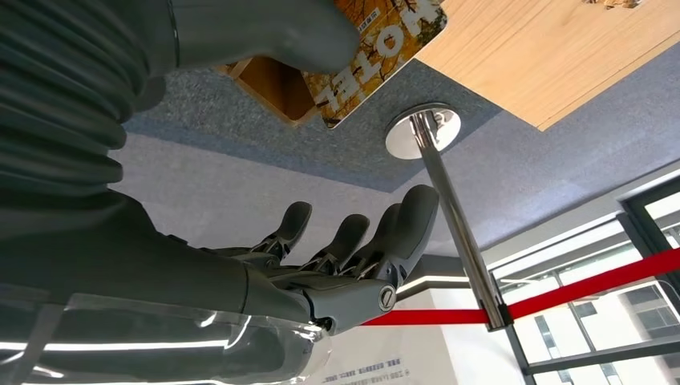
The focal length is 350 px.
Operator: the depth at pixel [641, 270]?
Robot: ~83.3 cm.
